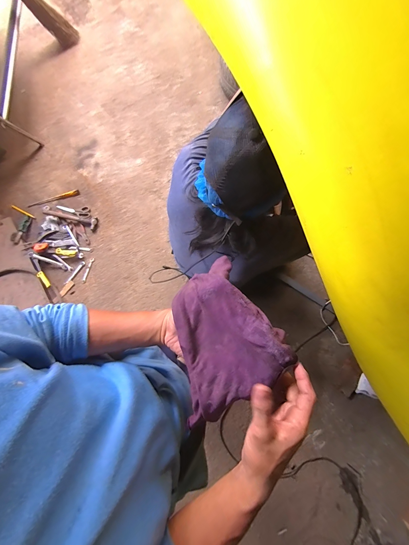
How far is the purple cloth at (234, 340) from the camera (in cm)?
33.0
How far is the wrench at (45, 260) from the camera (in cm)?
138.2
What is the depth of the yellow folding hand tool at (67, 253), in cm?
139.1
